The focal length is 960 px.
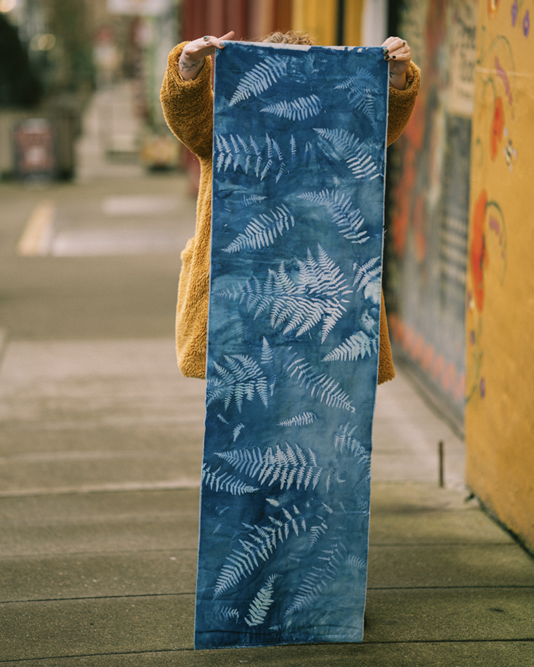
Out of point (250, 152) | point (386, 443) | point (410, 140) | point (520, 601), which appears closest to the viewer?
point (250, 152)

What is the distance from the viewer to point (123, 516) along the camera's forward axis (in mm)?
4211

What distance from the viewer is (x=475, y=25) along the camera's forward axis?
5.08 meters

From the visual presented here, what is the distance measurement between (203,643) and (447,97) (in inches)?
147

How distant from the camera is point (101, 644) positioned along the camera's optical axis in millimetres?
3107

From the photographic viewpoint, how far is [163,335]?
7.49 meters

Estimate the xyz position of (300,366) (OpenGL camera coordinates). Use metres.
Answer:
(0.10, -0.10, -2.93)

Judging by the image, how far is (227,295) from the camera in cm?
288

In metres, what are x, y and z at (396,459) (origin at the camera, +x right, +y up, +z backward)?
(0.67, -0.65, -4.98)

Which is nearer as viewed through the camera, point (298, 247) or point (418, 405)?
point (298, 247)

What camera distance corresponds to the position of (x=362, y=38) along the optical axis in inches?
286

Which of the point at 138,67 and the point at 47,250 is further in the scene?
the point at 138,67

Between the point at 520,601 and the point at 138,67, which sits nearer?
the point at 520,601

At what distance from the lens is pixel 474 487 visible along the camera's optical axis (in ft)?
14.4

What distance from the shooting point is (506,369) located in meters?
3.92

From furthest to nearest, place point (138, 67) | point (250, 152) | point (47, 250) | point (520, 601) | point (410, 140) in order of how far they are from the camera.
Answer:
point (138, 67) > point (47, 250) > point (410, 140) > point (520, 601) > point (250, 152)

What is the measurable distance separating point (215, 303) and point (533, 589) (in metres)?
1.65

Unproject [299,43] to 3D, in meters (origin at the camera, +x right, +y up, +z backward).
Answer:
(0.10, 0.91, -3.02)

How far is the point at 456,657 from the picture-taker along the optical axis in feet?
9.96

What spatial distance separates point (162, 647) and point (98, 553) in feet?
2.66

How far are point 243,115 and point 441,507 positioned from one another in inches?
87.8

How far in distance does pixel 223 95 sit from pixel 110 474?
2.47 metres

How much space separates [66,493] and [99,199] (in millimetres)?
11387
